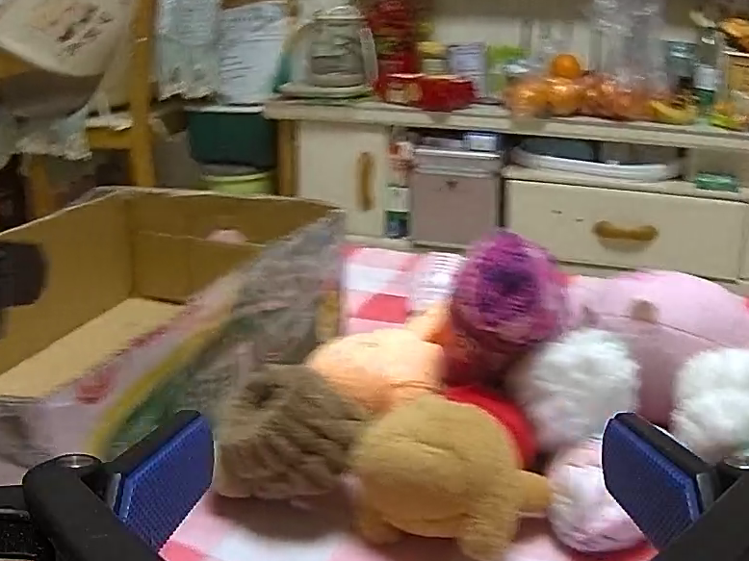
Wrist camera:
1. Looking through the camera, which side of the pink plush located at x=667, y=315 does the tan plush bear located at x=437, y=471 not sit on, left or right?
right
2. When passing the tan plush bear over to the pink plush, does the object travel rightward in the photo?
yes
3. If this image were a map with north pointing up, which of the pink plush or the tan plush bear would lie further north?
the pink plush
